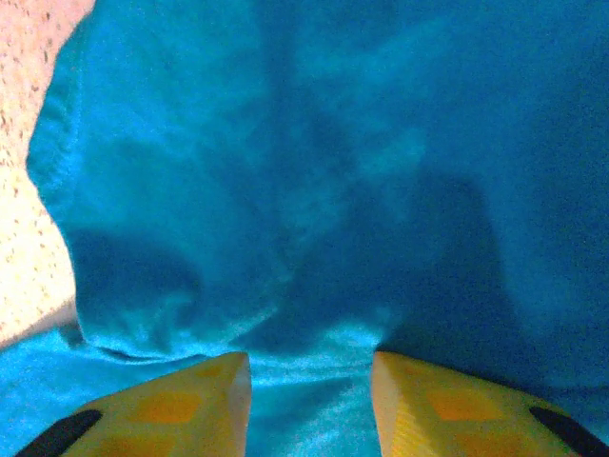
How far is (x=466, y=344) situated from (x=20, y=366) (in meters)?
0.193

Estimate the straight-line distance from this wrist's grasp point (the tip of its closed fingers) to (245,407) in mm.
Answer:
18

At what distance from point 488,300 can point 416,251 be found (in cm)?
1.9

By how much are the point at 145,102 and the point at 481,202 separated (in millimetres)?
96

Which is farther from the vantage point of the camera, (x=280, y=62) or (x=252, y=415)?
(x=252, y=415)

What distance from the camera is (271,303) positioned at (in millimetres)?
105

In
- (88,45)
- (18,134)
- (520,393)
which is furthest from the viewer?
(18,134)

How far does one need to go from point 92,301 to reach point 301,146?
0.094 metres

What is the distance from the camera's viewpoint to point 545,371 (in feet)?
0.256

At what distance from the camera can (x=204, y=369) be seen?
0.080 metres

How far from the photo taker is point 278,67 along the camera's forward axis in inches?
3.63

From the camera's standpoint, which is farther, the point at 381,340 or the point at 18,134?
the point at 18,134

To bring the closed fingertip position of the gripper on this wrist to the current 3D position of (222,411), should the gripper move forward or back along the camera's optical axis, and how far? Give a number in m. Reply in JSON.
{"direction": "back", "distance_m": 0.025}

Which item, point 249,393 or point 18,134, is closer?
point 249,393

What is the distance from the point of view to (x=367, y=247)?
91 mm

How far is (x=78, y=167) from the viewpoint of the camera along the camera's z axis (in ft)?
0.421

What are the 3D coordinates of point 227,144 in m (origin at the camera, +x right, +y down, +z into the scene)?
(-0.022, -0.024, 0.103)

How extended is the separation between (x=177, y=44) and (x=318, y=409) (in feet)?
0.359

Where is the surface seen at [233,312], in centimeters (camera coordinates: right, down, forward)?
(-2.1, 2.4, 11.0)

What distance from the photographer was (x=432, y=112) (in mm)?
80

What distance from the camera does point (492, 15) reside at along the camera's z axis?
7.2 centimetres

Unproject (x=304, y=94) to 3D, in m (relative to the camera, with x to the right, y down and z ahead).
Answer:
(0.000, -0.034, 0.091)

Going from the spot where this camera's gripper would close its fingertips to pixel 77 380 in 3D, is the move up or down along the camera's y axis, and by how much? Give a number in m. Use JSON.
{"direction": "down", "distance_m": 0.026}

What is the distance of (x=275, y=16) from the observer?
8.9 cm

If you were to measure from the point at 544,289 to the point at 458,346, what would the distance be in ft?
0.073

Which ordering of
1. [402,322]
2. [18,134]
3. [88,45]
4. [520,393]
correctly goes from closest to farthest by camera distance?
[520,393] → [402,322] → [88,45] → [18,134]

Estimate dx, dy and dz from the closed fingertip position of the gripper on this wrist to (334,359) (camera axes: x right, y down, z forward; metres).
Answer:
(0.006, -0.001, 0.004)
